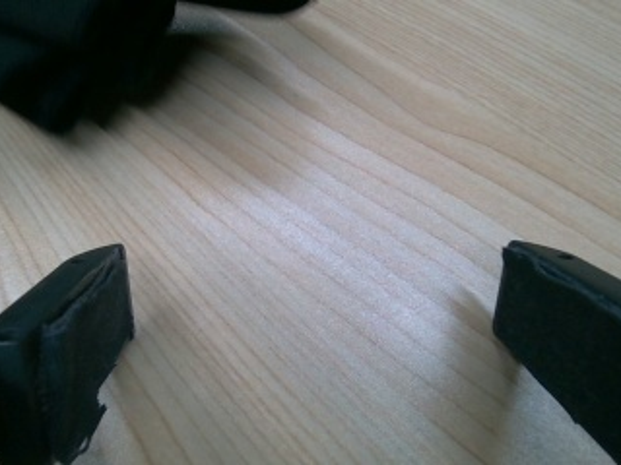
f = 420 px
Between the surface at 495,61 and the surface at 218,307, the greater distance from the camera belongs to the surface at 495,61.
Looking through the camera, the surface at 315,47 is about 14.8 centimeters away.
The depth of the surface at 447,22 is 16.0 centimeters.
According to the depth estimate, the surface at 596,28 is 16.3 centimeters from the camera.
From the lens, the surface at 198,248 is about 10.8 centimeters away.
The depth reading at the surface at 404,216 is 11.8 centimeters.
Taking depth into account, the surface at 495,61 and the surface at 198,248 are 12.0 centimeters apart.
